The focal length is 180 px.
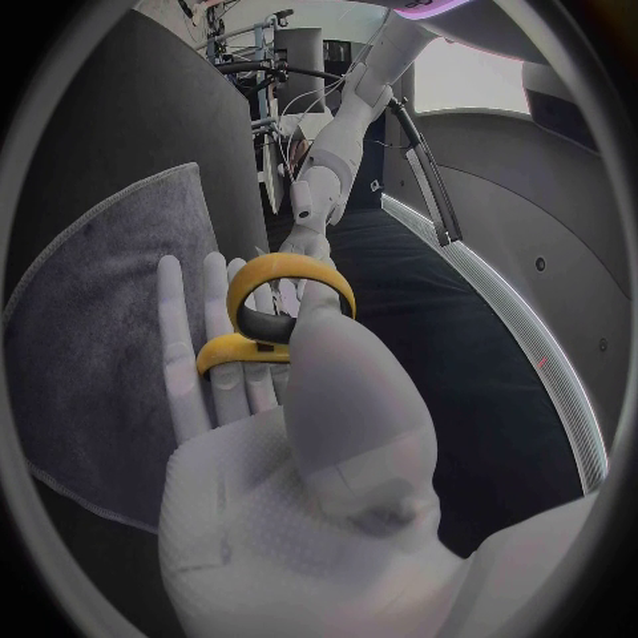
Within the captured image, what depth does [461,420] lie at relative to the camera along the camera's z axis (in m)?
0.639

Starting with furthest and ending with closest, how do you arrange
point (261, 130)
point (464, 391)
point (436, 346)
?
1. point (261, 130)
2. point (436, 346)
3. point (464, 391)

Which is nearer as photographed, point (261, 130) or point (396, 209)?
point (261, 130)

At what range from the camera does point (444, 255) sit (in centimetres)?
152.5

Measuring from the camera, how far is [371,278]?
54.75 inches

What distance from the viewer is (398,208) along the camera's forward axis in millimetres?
2219

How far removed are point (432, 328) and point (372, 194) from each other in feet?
7.322

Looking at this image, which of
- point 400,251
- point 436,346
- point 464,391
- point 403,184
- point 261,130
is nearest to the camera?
point 464,391

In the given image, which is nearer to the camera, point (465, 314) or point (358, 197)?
point (465, 314)

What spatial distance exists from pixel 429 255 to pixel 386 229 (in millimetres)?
686

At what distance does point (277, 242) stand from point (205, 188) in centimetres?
180.0

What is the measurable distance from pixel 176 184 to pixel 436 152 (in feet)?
7.032

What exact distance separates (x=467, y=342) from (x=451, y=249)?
910 mm

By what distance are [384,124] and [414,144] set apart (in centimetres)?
236.1

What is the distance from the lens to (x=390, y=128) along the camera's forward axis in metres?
1.885

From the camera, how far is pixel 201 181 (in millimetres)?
219

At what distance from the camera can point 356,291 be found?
1288 mm

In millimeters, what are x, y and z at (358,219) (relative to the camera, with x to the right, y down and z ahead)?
(614, -1109, 2334)

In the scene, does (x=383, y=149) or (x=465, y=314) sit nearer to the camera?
(x=465, y=314)

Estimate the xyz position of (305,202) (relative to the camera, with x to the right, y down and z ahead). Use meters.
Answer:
(-0.016, -0.152, 0.272)

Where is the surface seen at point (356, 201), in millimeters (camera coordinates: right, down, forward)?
(664, -1472, 2543)

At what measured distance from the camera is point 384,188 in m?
2.467

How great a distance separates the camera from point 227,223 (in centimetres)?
32.4
